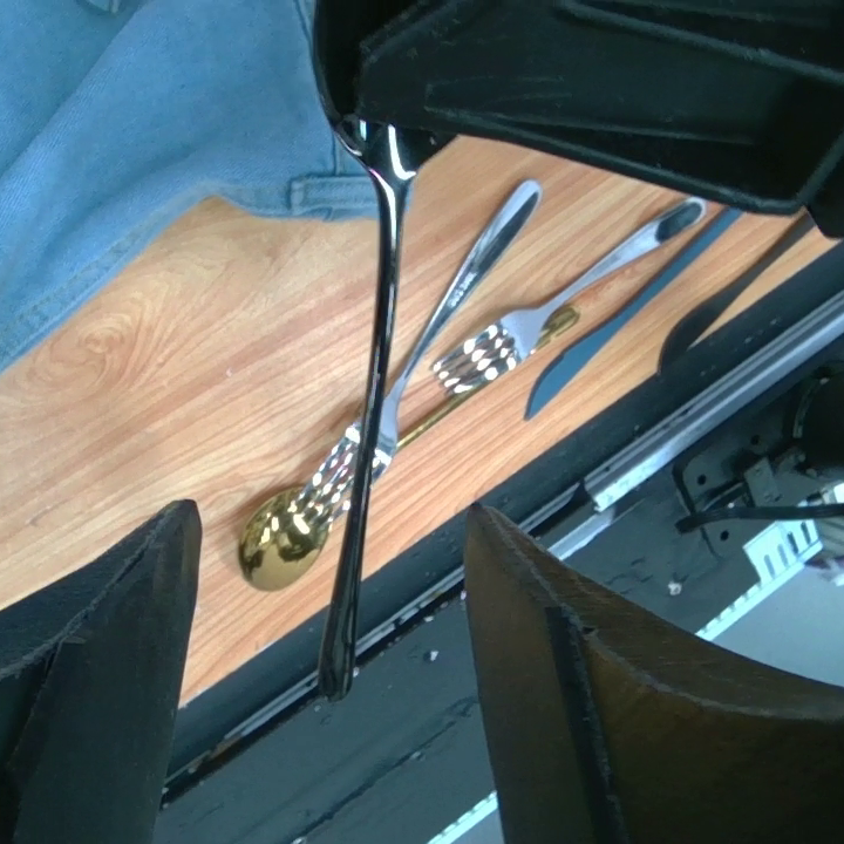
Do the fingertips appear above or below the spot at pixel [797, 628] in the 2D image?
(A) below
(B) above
(B) above
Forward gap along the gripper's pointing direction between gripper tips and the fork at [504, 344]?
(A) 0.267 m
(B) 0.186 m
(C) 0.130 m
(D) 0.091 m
(B) 0.186 m
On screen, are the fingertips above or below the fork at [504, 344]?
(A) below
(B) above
(A) below
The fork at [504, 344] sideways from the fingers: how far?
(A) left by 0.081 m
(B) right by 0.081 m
(B) right by 0.081 m
